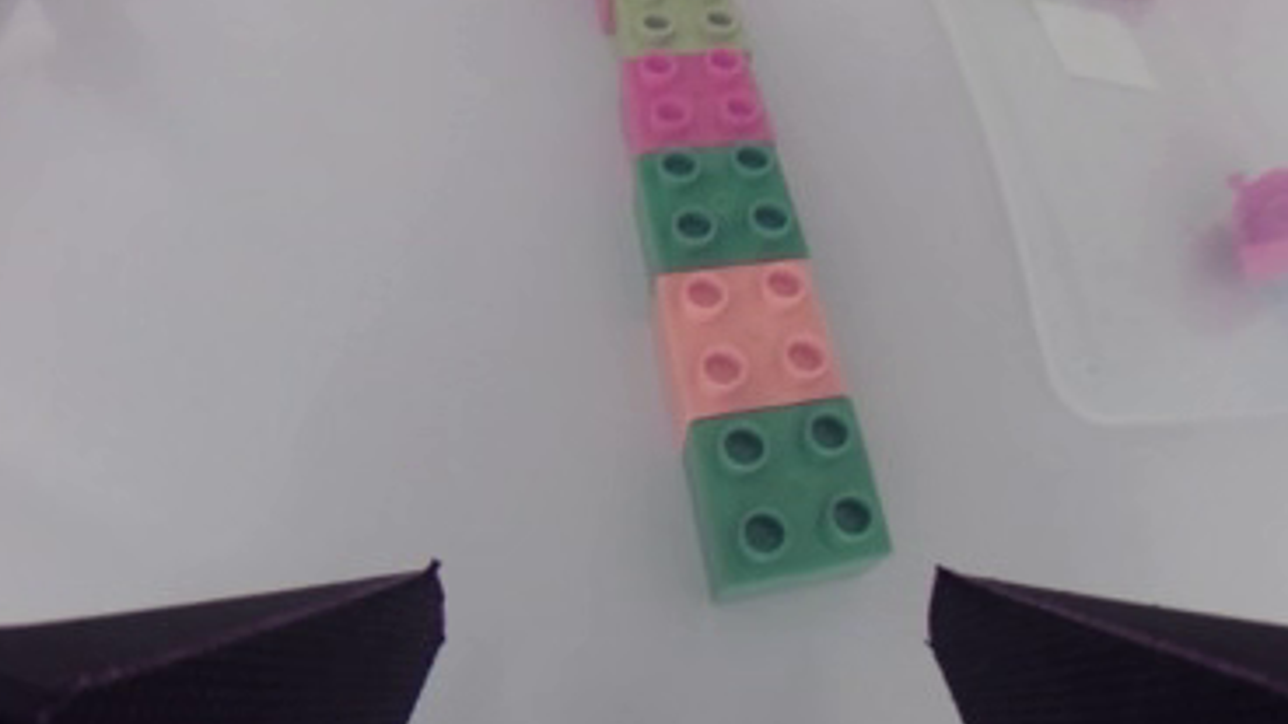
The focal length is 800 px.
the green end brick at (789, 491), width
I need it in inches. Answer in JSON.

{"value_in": 1.3}

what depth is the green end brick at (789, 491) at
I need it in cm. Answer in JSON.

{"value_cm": 14.1}

